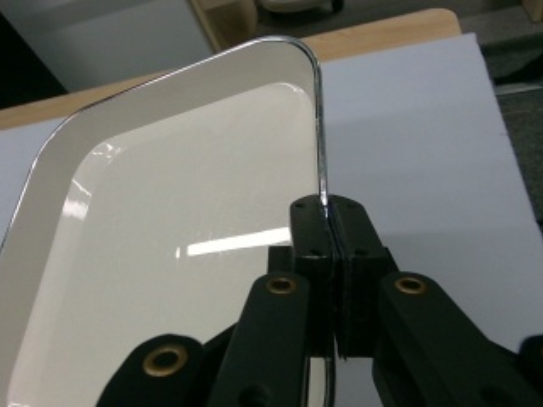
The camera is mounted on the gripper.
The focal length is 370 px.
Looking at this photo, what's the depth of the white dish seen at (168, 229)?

19.3 centimeters

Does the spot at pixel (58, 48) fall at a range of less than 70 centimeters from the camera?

no

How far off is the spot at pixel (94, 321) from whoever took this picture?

18.9 centimeters

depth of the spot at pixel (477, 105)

24.0 centimeters

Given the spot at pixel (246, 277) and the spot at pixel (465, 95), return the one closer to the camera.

the spot at pixel (246, 277)

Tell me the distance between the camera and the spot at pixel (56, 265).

21.8 centimeters

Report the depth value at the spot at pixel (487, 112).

23.4 centimeters

